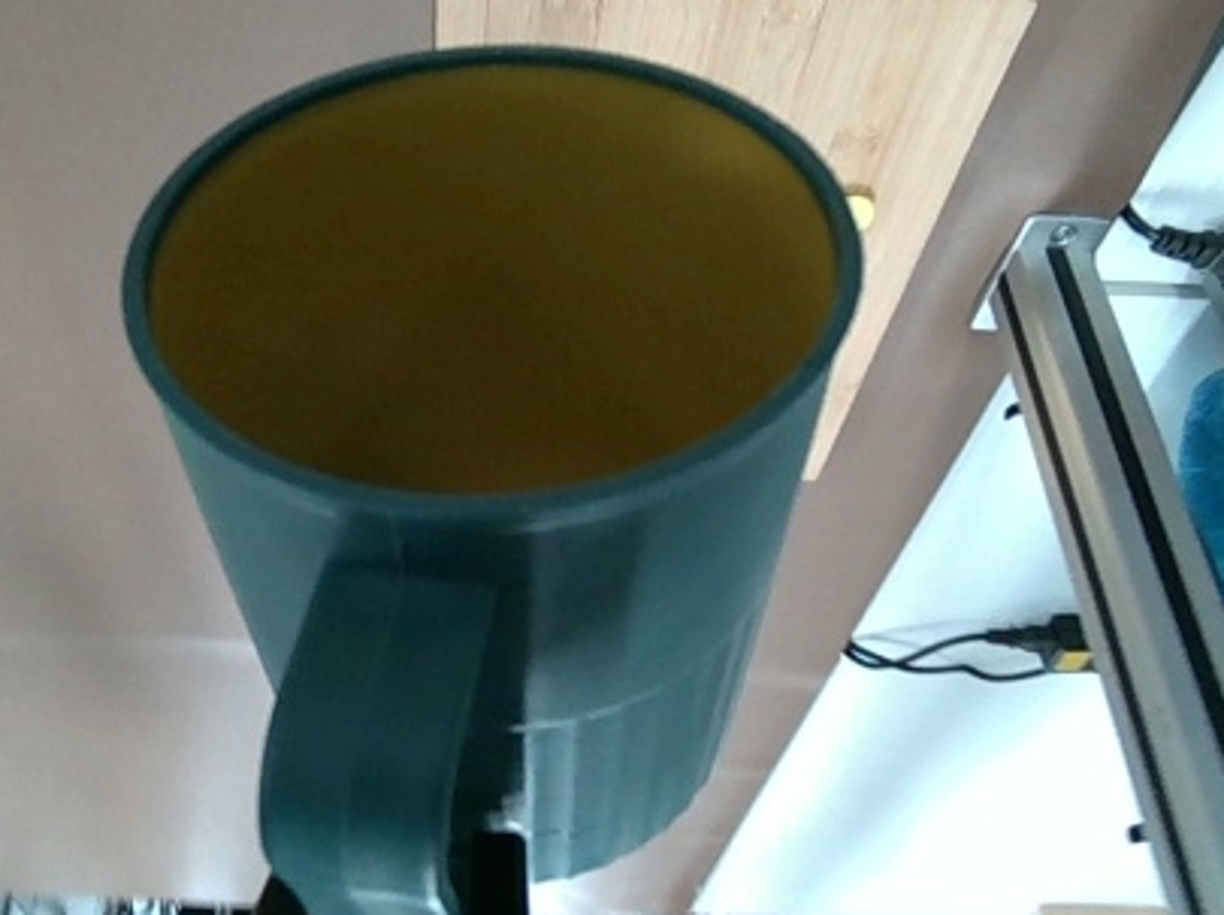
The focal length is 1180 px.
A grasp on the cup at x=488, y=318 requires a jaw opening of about 7.3cm.
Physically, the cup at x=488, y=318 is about 12.3cm in length.
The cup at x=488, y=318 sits 19.7cm from the camera.
